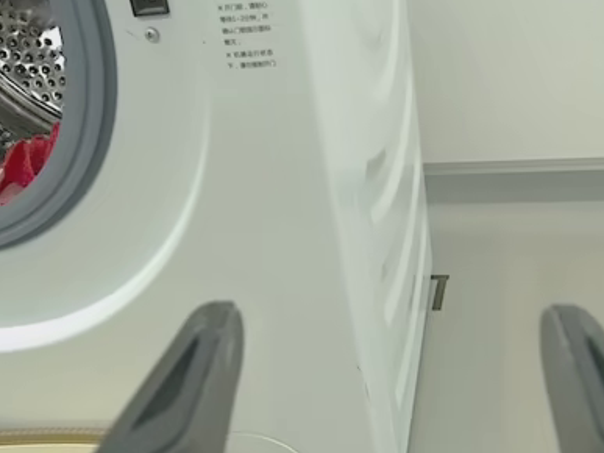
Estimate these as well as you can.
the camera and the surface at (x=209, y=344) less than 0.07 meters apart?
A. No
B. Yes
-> A
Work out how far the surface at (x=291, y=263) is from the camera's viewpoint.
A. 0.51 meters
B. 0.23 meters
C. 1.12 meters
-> A
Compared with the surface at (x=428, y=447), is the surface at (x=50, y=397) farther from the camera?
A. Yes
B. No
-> B
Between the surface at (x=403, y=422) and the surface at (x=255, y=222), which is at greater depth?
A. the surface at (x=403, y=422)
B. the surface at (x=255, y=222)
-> A
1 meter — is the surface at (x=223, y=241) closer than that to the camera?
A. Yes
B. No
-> A
